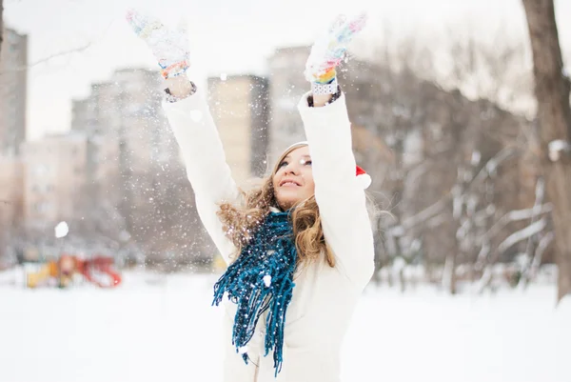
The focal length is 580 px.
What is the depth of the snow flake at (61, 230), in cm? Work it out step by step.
Edges: (61, 221), (61, 238)
True span: about 9.7 cm
Apparent span = 238 - 221 = 17 px
Depth = focal length * true span / apparent span = 580 * 9.7 / 17 = 330.9 cm
